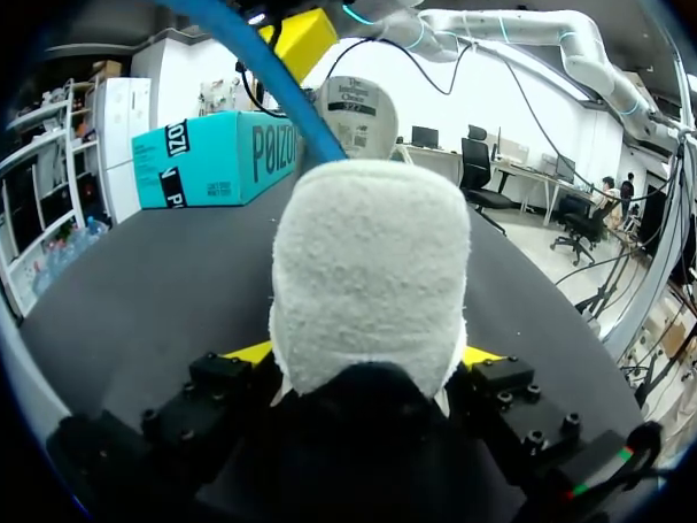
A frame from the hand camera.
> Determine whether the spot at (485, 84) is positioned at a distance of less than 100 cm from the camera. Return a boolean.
False
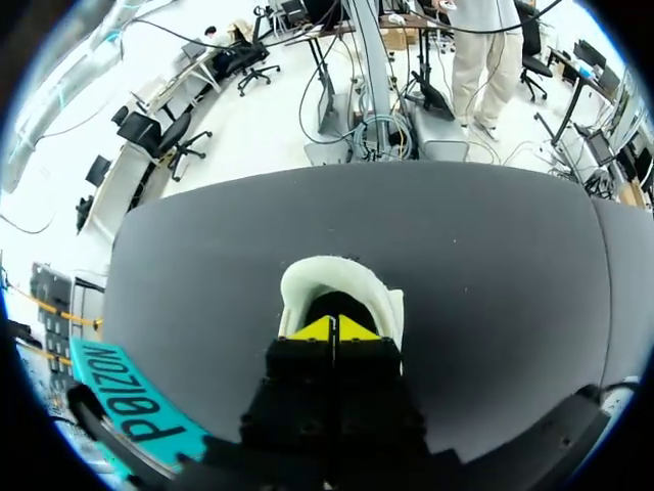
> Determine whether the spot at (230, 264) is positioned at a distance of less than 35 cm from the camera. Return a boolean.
True
